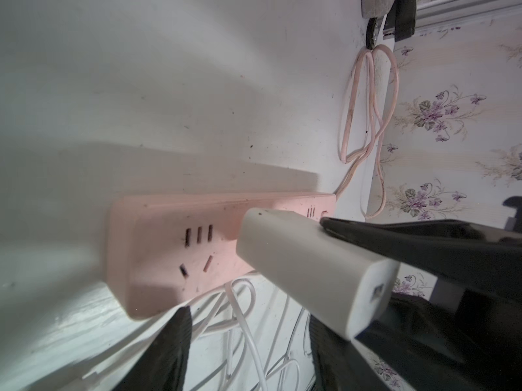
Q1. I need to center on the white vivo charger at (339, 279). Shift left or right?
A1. My answer: right.

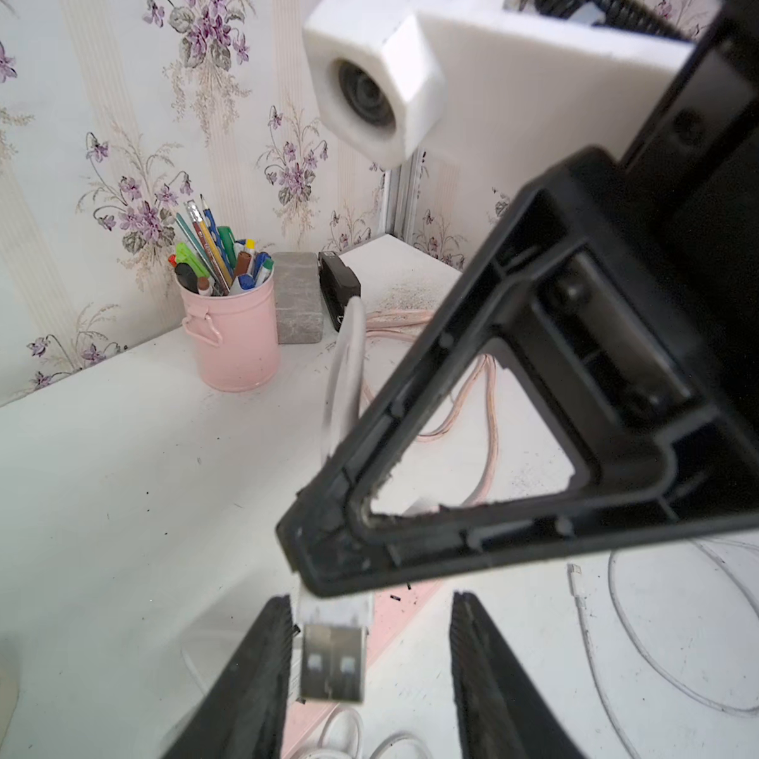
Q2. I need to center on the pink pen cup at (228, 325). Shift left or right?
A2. My answer: left.

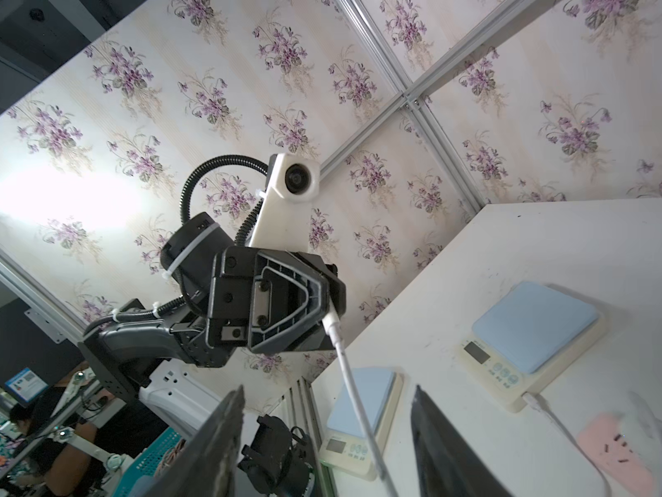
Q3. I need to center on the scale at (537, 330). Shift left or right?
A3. My answer: right.

